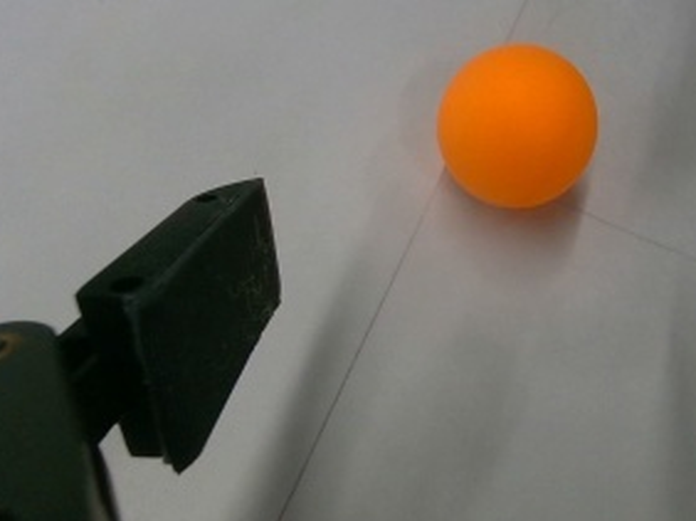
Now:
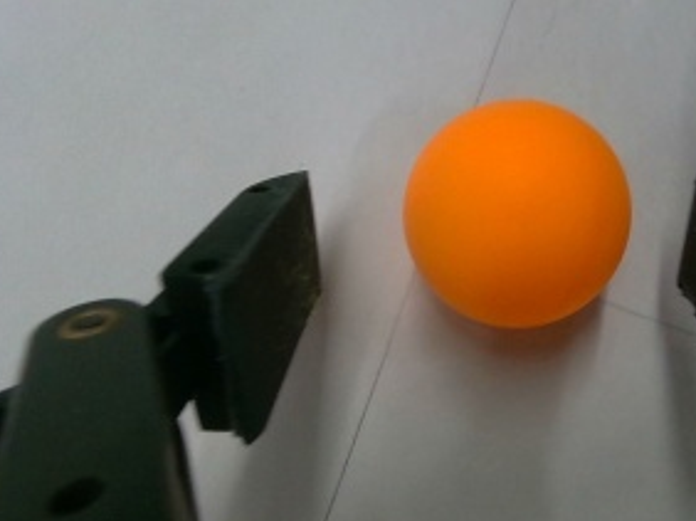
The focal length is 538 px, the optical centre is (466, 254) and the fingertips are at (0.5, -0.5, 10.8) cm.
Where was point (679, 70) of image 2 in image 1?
[655, 54]
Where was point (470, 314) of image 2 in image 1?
[480, 197]
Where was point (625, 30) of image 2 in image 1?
[614, 23]
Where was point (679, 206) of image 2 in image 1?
[648, 152]
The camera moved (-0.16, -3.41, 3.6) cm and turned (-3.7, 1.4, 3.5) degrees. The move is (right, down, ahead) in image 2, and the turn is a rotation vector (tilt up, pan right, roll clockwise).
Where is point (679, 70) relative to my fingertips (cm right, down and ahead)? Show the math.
In image 1: (655, 54)
Lens distortion: small
Without the rotation = (655, 54) rotated by (3.7, -1.4, -3.5) degrees = (631, 4)
Shift in y = 4 − 70 = -66 px
Pixels from centre = 4 − 254 = -250 px
Depth = (focal length × move down − pixels from centre × move ahead) / shift = (538 × (-3.41) − (-250) × 3.6) / (-66) = (-1834.58 − (-900)) / (-66) = -934.58 / (-66) = 14.2 cm
Right of the camera = (x − centre x) × depth / focal length = (679 − 466) × 14.2 / 538 = 5.6 cm
Down from the camera = (y − centre y) × depth / focal length = (70 − 254) × 14.2 / 538 = -4.9 cm
Offset = (right, down, depth) − fingertips = (5.6, -4.9, 14.2) − (0.5, -0.5, 10.8) = (5.1, -4.4, 3.4) cm
Between the fingers? no
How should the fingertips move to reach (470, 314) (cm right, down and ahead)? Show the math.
In image 1: (480, 197)
Lens distortion: small
Without the rotation = (480, 197) rotated by (3.7, -1.4, -3.5) degrees = (462, 161)
Shift in y = 161 − 314 = -153 px
Pixels from centre = 161 − 254 = -93 px
Depth = (focal length × move down − pixels from centre × move ahead) / shift = (538 × (-3.41) − (-93) × 3.6) / (-153) = (-1834.58 − (-334.8)) / (-153) = -1499.78 / (-153) = 9.8 cm
Right of the camera = (x − centre x) × depth / focal length = (470 − 466) × 9.8 / 538 = 0.1 cm
Down from the camera = (y − centre y) × depth / focal length = (314 − 254) × 9.8 / 538 = 1.1 cm
Offset = (right, down, depth) − fingertips = (0.1, 1.1, 9.8) − (0.5, -0.5, 10.8) = (-0.4, 1.6, -1.0) cm
Between the fingers? maybe
